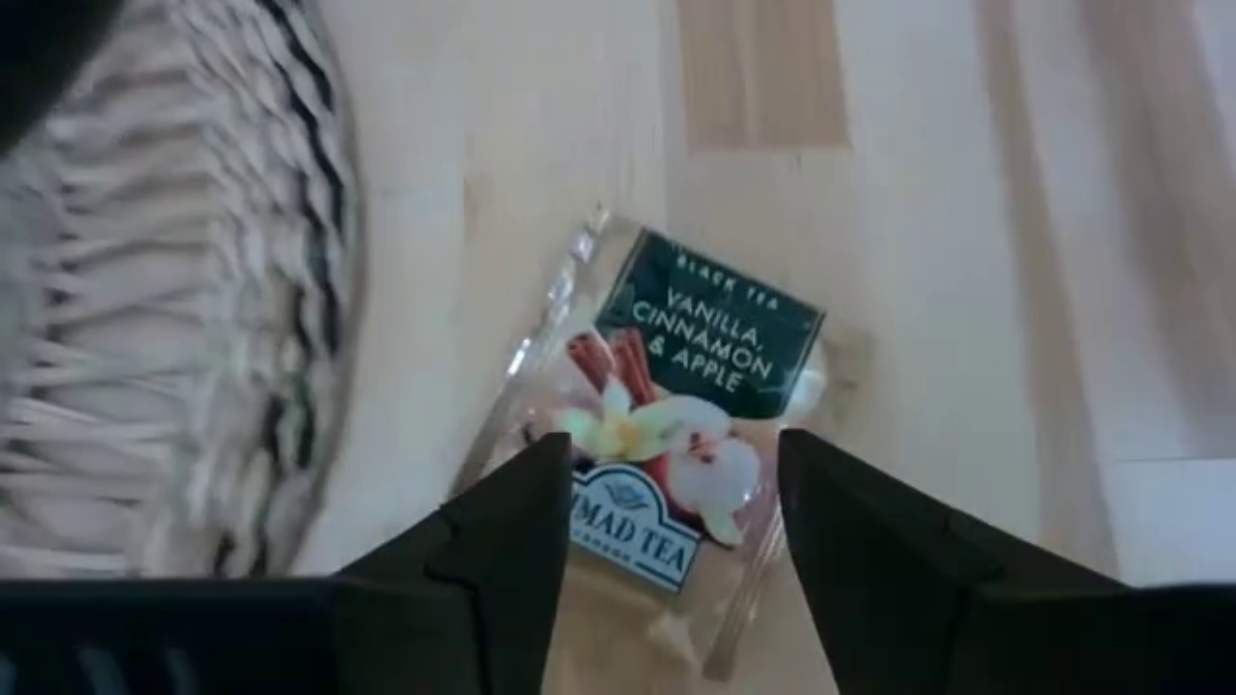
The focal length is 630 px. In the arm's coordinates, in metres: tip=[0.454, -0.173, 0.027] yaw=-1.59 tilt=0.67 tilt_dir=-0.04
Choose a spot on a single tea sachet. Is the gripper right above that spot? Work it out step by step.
Single tea sachet: at (667, 435)
Where the gripper would land: (670, 475)
Offset right in the image ~ 0.000 m
Offset up in the image ~ 0.008 m
Image right, in the arm's axes = (cos(yaw), sin(yaw)) = (cos(-1.59), sin(-1.59)) = (-0.019, -1.000)
Image up, in the arm's axes = (-sin(yaw), cos(yaw)) = (1.000, -0.019)
Move = offset right * image right + offset up * image up = 0.000 * (-0.019, -1.000) + 0.008 * (1.000, -0.019) = (0.008, 0.000) m
Target = tip + move = (0.454, -0.173) + (0.008, 0.000) = (0.462, -0.173) m
Distance to move = sqrt(0.008**2 + 0.000**2) = 0.008 m
Lined up (within 0.02 m)? 0.008 < 0.02, so yes
